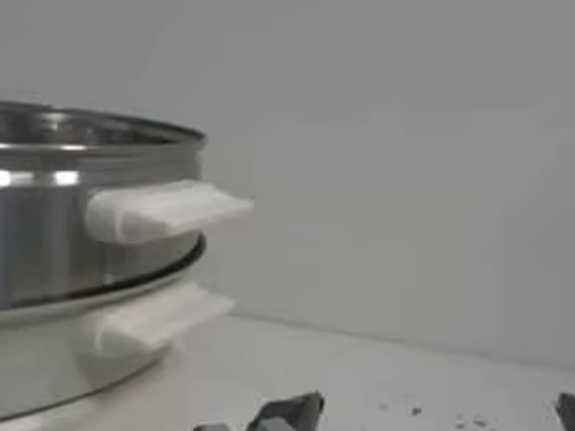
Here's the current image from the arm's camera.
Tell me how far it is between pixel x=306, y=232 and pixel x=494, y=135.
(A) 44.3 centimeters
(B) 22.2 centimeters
B
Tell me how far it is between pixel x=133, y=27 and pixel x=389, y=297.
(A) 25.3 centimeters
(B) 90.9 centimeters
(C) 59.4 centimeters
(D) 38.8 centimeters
D
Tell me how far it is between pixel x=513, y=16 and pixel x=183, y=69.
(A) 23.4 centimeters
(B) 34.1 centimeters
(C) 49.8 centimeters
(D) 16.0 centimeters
B
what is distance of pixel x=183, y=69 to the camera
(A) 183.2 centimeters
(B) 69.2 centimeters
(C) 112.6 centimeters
B
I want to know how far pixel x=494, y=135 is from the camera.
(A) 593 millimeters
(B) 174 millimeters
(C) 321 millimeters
A
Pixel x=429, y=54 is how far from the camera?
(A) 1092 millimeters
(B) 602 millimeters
B
